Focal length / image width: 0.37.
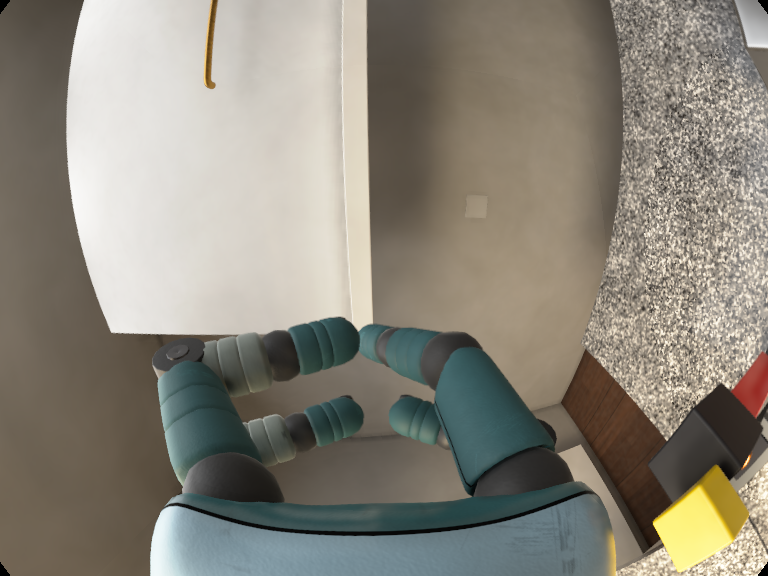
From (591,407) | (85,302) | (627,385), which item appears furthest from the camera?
(591,407)

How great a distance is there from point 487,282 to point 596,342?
731 mm

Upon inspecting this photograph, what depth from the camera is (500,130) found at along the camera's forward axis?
0.996 m

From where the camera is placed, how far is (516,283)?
131.5cm

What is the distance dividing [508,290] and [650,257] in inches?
36.47

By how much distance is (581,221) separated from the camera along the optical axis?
3.938 feet

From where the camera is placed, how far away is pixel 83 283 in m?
0.713

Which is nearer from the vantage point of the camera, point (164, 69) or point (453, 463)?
point (164, 69)

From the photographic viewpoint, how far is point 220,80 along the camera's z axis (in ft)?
1.225

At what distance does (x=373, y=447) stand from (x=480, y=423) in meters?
1.877

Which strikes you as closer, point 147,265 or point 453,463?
point 147,265

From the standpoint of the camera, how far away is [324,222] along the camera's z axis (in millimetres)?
520

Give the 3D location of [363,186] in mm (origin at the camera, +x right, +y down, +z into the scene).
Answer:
(-33, -162, 433)

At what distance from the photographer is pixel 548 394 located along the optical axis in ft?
5.752

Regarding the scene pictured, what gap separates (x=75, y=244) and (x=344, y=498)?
183.5 centimetres

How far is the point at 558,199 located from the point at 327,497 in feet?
6.548

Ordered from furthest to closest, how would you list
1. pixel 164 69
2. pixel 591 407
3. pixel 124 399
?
pixel 591 407 > pixel 124 399 > pixel 164 69

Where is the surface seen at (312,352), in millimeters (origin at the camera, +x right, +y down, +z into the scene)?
(-21, 19, 79)

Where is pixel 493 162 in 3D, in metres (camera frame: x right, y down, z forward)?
(0.460, -0.528, 1.055)

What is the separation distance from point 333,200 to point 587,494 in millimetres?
530

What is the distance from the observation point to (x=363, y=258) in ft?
1.592

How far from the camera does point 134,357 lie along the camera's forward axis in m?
1.022

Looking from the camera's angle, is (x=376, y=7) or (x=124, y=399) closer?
(x=376, y=7)
